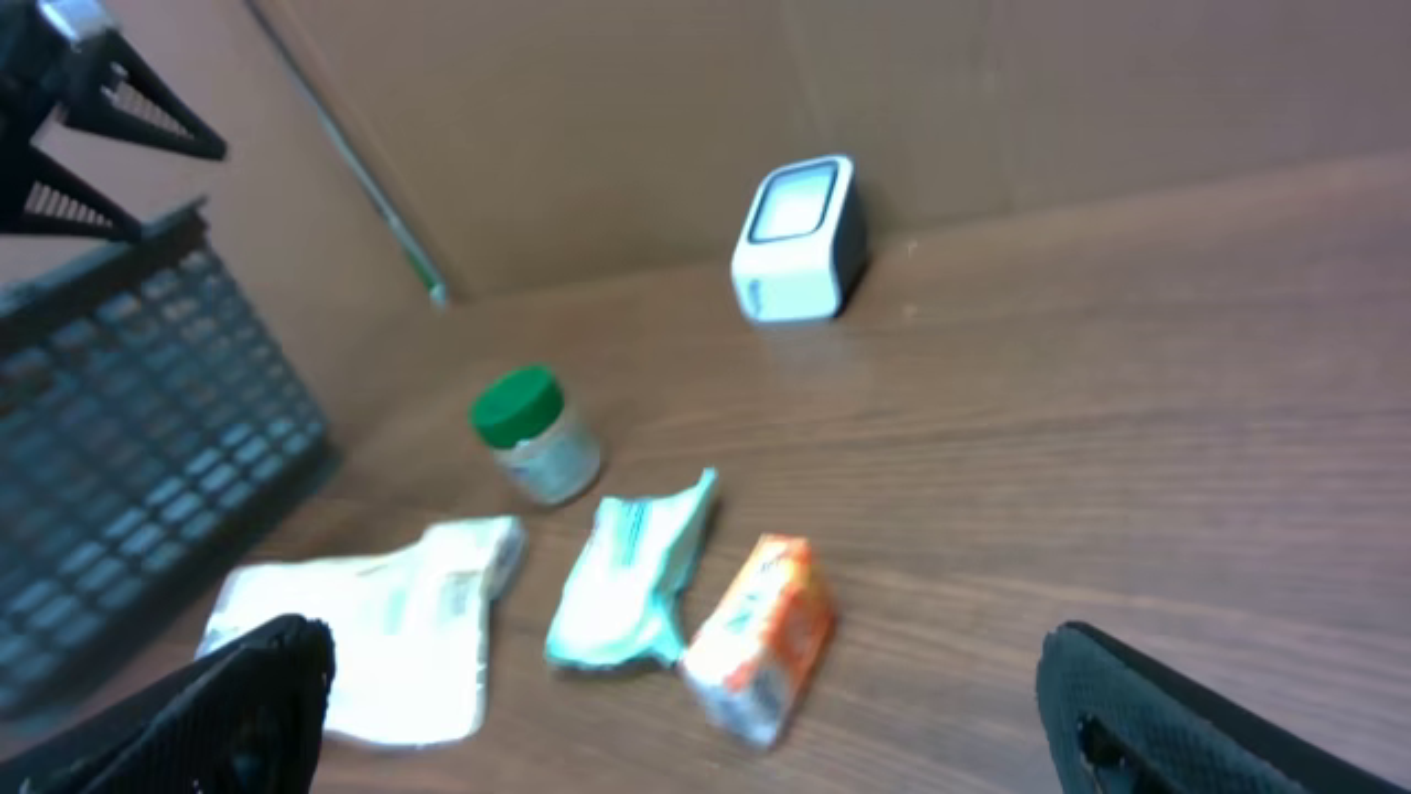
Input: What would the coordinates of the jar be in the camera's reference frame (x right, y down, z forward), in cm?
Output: (-11.4, 1.9, 47.3)
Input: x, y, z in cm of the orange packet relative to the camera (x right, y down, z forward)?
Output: (2.6, 10.0, 29.4)
